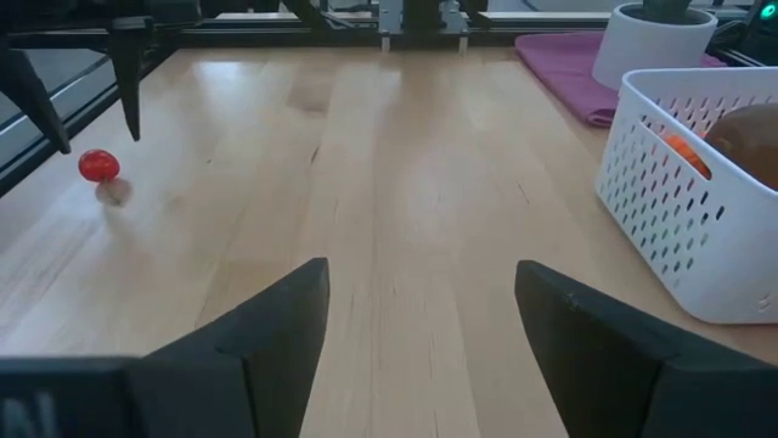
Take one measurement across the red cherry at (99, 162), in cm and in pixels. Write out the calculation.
Physical size ≈ 2.4 cm
Edges: (99, 150), (99, 181)
Size in pixels = 181 - 150 = 31 px
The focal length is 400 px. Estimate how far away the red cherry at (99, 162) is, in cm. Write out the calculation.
Distance = focal length × physical size / size in pixels = 400 × 2.4 / 31 = 31.0 cm
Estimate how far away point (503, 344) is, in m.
0.207
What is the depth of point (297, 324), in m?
0.077
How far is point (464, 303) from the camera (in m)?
0.227
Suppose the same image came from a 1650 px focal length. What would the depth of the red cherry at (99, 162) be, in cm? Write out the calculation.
Distance = focal length × physical size / size in pixels = 1650 × 2.4 / 31 = 127.7 cm
